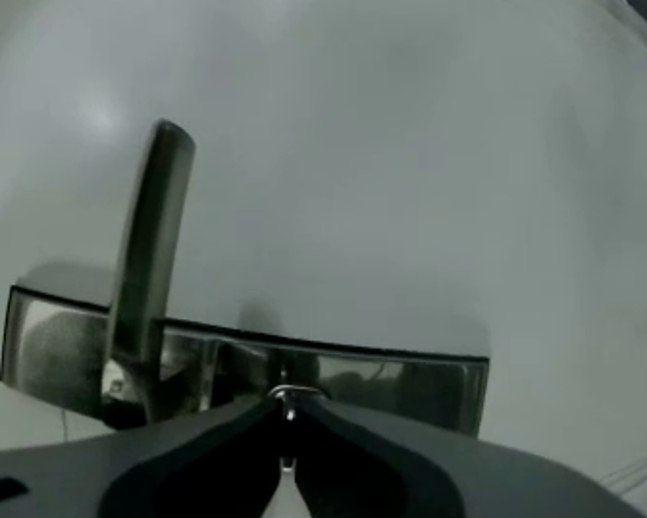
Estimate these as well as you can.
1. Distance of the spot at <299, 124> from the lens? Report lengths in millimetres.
about 192 mm
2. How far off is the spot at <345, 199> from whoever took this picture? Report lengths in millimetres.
about 186 mm
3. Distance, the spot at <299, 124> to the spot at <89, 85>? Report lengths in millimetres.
about 181 mm
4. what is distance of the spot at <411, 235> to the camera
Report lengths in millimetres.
about 188 mm
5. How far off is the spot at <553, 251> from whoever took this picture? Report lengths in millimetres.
about 206 mm
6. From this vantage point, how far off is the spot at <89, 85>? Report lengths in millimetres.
about 174 mm
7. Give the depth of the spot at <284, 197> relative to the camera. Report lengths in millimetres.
about 180 mm
